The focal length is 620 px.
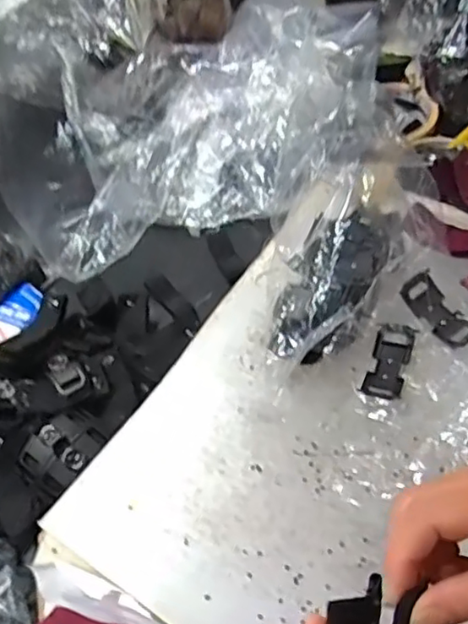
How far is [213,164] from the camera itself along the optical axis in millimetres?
589

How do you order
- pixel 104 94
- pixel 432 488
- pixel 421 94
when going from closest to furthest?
pixel 432 488
pixel 104 94
pixel 421 94

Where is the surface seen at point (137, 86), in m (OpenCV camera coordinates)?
(-0.078, -0.179, 0.562)

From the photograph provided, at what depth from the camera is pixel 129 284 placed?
0.554 m

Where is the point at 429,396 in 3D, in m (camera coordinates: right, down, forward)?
(0.124, 0.055, 0.386)

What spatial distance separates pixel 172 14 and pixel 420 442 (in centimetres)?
45.3

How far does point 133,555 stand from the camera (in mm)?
358

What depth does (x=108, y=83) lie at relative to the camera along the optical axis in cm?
57.1

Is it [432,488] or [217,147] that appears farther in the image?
[217,147]

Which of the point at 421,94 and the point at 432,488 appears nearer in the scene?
the point at 432,488

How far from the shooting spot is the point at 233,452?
391 millimetres

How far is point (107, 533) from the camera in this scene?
370 millimetres

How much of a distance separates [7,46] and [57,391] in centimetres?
36.8

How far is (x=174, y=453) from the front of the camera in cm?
40.1

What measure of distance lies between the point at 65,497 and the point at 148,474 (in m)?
0.055

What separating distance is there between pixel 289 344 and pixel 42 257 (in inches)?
11.20

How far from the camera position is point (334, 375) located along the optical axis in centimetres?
41.6

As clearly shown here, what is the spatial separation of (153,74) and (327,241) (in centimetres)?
22.8

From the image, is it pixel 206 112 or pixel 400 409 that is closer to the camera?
pixel 400 409

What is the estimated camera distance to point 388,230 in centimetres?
47.5

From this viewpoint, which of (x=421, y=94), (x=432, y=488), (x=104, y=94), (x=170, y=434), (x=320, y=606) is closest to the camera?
(x=432, y=488)

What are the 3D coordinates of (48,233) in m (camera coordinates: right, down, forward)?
(-0.169, -0.066, 0.604)

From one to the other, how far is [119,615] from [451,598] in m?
0.212
